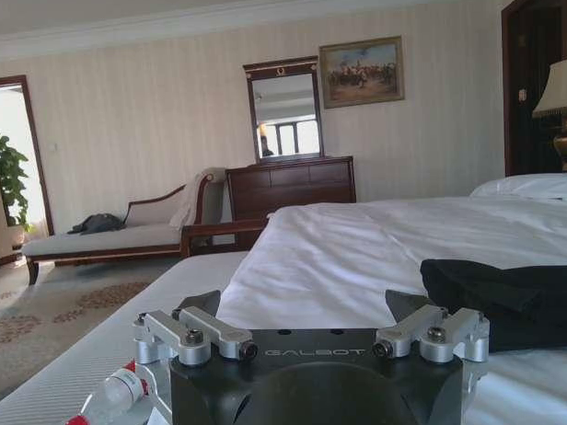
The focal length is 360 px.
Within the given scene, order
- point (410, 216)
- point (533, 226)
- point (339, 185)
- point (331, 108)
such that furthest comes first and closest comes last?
point (331, 108)
point (339, 185)
point (410, 216)
point (533, 226)

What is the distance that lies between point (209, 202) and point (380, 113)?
192.9 cm

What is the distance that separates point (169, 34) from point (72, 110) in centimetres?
133.0

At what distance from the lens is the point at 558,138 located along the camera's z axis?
2406 millimetres

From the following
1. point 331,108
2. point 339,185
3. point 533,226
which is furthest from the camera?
point 331,108

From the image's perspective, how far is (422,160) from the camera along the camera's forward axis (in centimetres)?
369.8

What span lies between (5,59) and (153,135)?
176.3cm

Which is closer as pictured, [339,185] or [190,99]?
[339,185]

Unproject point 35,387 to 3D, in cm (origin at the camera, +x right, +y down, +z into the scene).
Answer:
(-51.5, 36.4, 74.6)

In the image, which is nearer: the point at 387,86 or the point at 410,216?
the point at 410,216

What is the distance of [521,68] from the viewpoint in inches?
133.34

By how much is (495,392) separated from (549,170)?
3899 millimetres

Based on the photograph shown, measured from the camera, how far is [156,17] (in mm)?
3678

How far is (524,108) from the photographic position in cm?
341.8

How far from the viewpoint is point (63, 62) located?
3804 mm

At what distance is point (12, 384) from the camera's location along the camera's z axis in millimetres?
1623

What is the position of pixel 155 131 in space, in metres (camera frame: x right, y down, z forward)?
(-1.357, -0.862, 3.837)

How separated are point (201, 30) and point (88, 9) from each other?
1.037 meters

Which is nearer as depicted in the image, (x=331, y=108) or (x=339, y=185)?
(x=339, y=185)

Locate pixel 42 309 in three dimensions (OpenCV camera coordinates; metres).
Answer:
(-1.744, 0.704, 2.607)

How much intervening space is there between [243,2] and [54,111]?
2.310m

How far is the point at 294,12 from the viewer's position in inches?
141.71

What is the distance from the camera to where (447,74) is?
3582 millimetres
